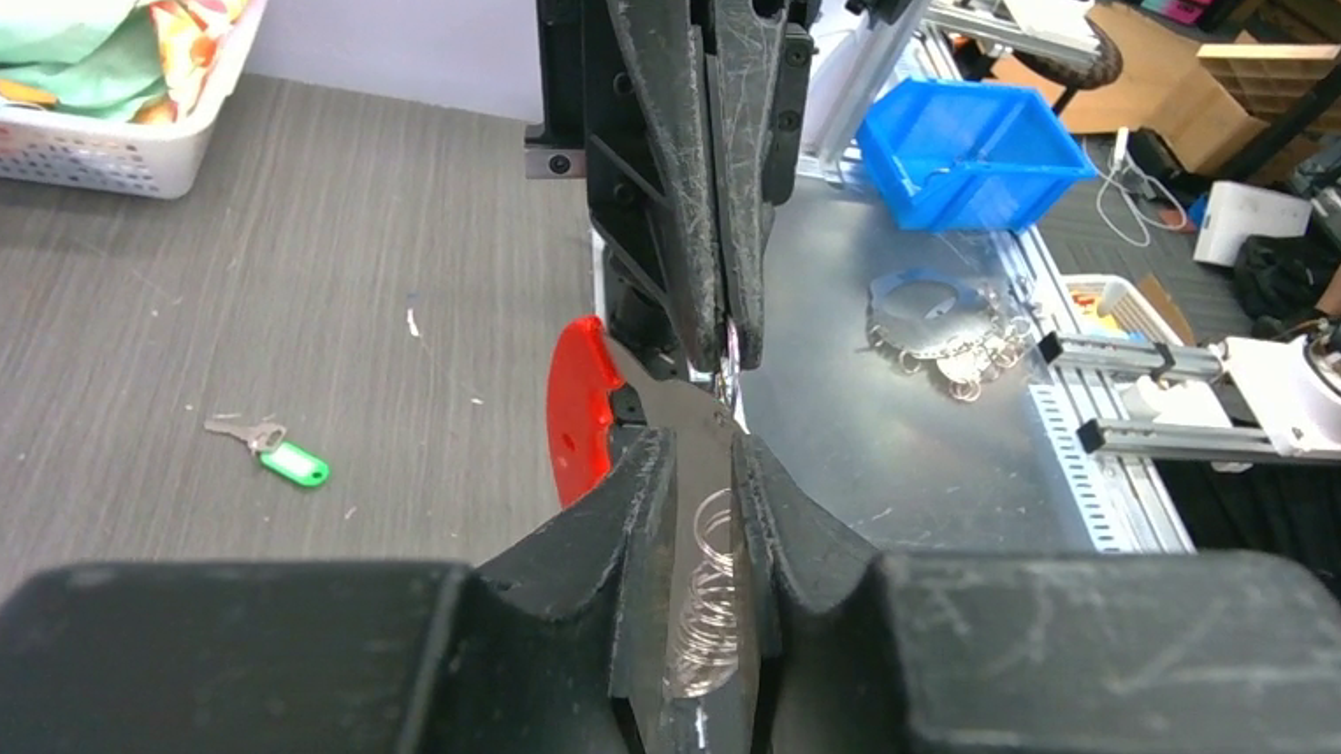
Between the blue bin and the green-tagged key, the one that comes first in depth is the green-tagged key.
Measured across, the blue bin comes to 7.1 inches.
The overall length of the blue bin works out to 10.3 inches.
